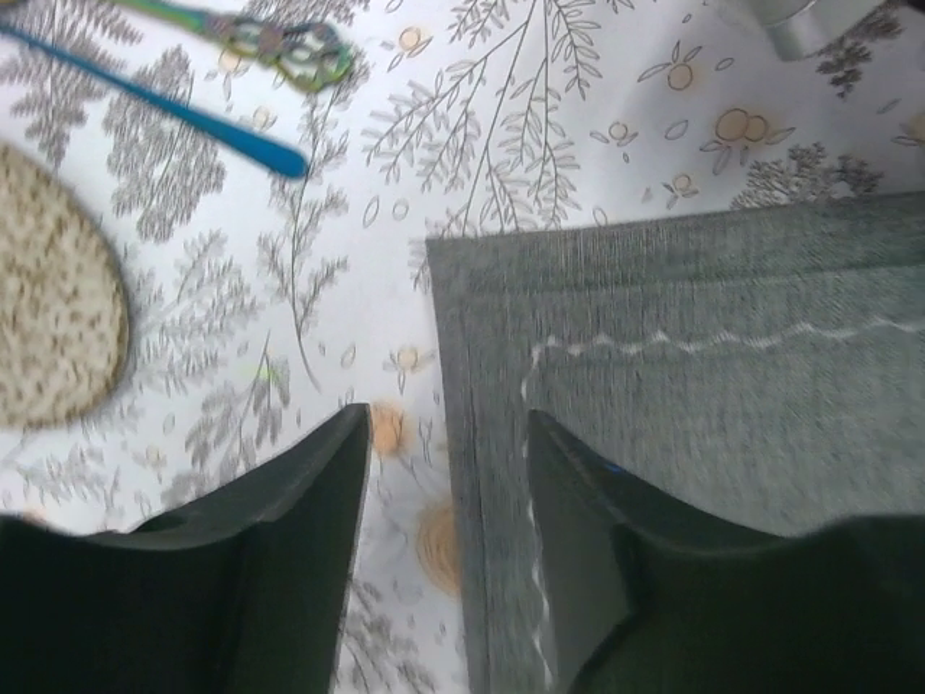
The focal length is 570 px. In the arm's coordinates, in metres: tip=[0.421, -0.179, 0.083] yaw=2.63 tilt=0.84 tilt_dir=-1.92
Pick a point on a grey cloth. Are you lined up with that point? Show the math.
Grey cloth: pixel (733, 354)
Where the gripper would land if lowered straight down: (476, 393)
Error right in the image ≈ 0.088 m
Error up in the image ≈ 0.015 m
Image right, in the arm's axes = (cos(yaw), sin(yaw)) = (cos(2.63), sin(2.63)) = (-0.872, 0.490)
Image up, in the arm's axes = (-sin(yaw), cos(yaw)) = (-0.490, -0.872)
Move = error right × image right + error up × image up = 0.088 × (-0.872, 0.490) + 0.015 × (-0.490, -0.872) = (-0.084, 0.030) m
Target = tip + move = (0.421, -0.179) + (-0.084, 0.030) = (0.337, -0.149) m
Length of the move = √((-0.084)² + 0.030²) = 0.089 m
Lined up (within 0.02 m)? 0.089 ≥ 0.02, so no
